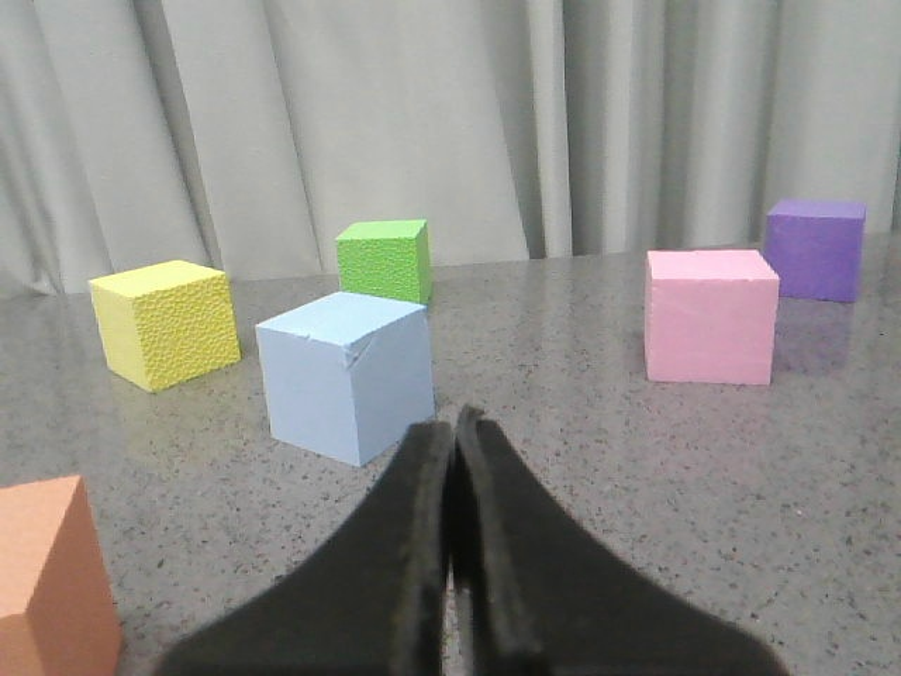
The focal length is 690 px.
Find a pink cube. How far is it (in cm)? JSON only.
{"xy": [710, 316], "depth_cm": 36.6}
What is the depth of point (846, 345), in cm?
41.5
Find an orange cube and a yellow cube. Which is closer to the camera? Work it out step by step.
Orange cube: pixel (49, 585), depth ~ 17.1 cm
Yellow cube: pixel (164, 323), depth ~ 40.9 cm
Comparison: 17.1 < 40.9
Answer: orange cube
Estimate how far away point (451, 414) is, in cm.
36.2
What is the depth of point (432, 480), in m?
0.097
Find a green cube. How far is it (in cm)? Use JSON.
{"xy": [383, 259], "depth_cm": 50.7}
